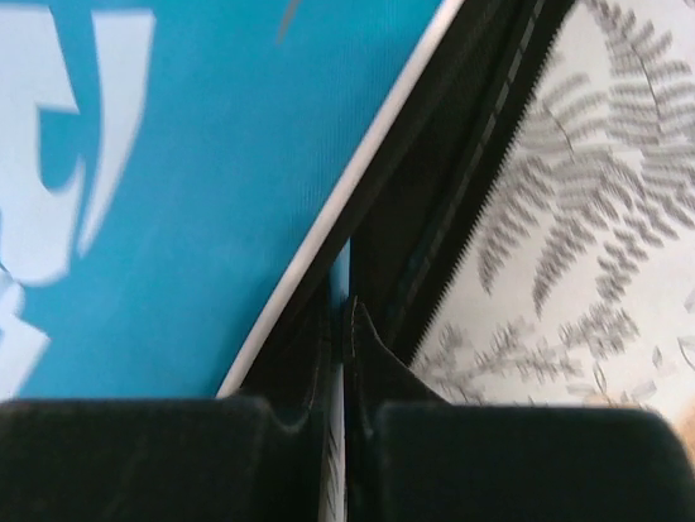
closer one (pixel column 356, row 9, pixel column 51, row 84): Pixel column 356, row 9
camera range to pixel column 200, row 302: 0.15 m
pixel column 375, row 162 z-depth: 0.14 m
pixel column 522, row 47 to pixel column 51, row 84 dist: 0.15 m
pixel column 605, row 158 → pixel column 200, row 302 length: 0.13 m
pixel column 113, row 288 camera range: 0.16 m
